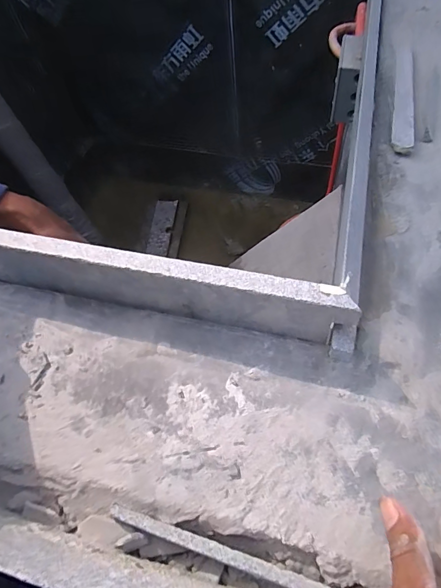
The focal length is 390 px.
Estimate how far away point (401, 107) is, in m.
0.54
